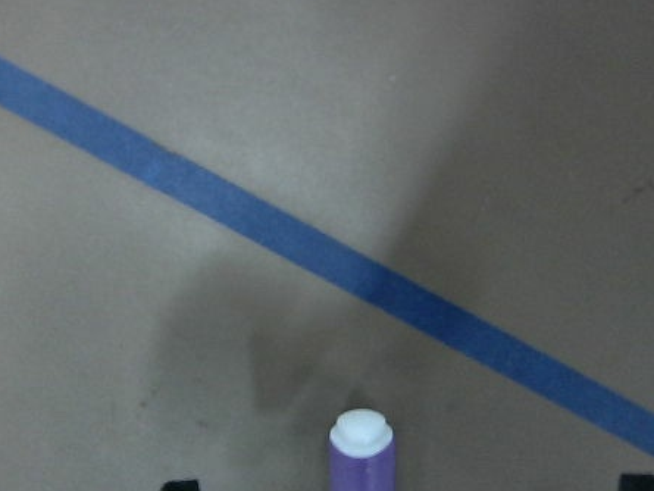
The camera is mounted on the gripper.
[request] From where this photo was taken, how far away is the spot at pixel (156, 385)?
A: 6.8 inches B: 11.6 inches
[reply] A
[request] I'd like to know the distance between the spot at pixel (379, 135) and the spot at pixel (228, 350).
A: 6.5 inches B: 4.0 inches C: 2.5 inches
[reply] C
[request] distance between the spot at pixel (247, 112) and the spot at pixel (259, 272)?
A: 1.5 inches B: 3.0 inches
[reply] A
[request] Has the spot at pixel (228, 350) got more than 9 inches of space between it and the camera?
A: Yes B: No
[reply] B
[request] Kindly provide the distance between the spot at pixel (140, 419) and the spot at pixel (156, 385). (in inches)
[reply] 0.4 inches.
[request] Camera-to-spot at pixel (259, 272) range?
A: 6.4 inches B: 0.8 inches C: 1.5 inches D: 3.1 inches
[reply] A
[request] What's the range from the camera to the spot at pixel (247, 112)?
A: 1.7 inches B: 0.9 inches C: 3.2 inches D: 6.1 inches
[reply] D
